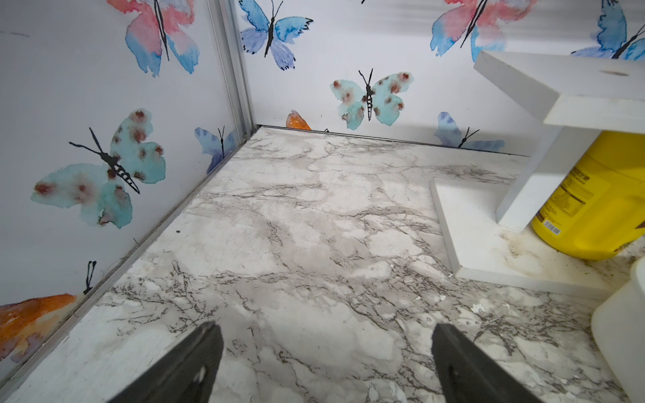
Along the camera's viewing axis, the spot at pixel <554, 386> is 6.5in out.
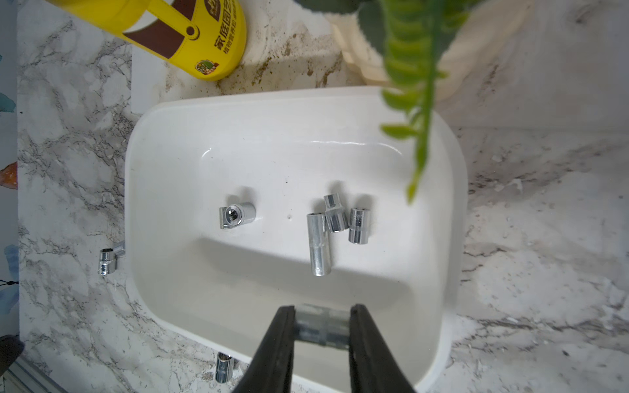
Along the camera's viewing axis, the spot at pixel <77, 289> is 13.3in out.
